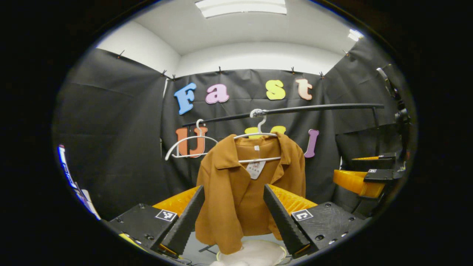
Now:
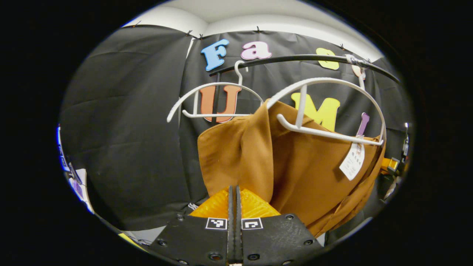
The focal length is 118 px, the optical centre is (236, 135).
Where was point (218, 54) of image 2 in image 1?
[188, 99]
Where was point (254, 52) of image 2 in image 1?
[215, 96]
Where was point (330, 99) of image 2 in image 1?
[277, 127]
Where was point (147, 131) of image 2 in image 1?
[138, 164]
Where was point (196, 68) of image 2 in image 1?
[171, 112]
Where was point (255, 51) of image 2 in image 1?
[216, 95]
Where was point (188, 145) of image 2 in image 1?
[171, 176]
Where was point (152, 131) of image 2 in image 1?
[141, 165]
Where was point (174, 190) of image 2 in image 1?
hidden
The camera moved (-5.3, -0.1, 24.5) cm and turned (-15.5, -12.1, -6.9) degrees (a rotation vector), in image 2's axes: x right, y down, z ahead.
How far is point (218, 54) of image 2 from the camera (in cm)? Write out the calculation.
Match in image 1: (188, 99)
Lens distortion: too large to triangulate
Estimated depth ≈ 70.8 cm
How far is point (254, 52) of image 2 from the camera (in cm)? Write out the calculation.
Match in image 1: (215, 96)
Lens distortion: too large to triangulate
Estimated depth ≈ 64.2 cm
